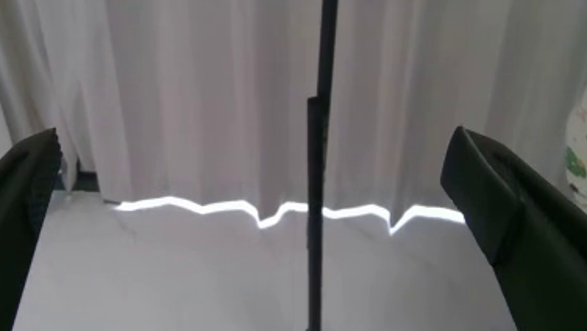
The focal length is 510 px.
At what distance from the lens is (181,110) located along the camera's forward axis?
5.184ft

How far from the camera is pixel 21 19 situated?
139.2 centimetres

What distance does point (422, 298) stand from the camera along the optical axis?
145.5 centimetres

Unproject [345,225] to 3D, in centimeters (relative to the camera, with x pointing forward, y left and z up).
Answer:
(170.0, -16.3, -19.5)

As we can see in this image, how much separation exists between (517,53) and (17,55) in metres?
1.441

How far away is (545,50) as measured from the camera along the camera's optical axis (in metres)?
1.460

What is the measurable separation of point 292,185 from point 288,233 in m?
0.175

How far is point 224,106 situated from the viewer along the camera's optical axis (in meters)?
1.566

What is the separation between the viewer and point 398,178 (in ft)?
5.432

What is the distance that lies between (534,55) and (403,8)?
1.239 ft

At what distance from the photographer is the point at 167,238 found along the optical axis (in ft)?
5.255

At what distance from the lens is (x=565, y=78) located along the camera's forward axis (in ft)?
4.930

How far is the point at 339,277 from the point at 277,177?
389mm

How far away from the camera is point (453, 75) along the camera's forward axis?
1515mm

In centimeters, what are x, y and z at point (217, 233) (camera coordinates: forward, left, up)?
(163.0, 24.7, -22.0)

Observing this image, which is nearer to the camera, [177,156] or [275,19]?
[275,19]

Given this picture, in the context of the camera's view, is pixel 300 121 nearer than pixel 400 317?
No

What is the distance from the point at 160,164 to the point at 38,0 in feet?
2.124

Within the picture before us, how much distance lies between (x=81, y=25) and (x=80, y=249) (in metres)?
0.694

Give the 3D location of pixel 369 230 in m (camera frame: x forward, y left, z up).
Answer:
(1.682, -0.234, -0.207)
